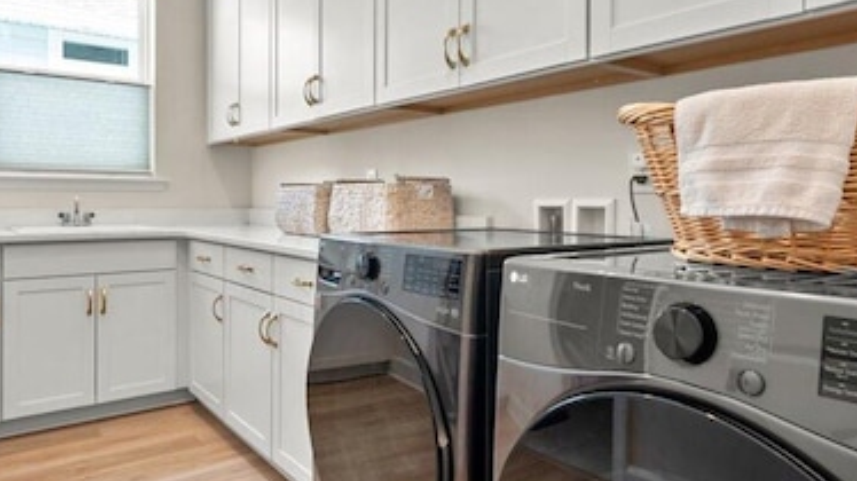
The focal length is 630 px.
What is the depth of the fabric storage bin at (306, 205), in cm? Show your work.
Edges: (275, 209), (329, 209)
True size ≈ 22.3 cm
Size in pixels = 329 - 275 = 54 px
Depth = focal length * true size / size in pixels = 630 * 22.3 / 54 = 260.2 cm
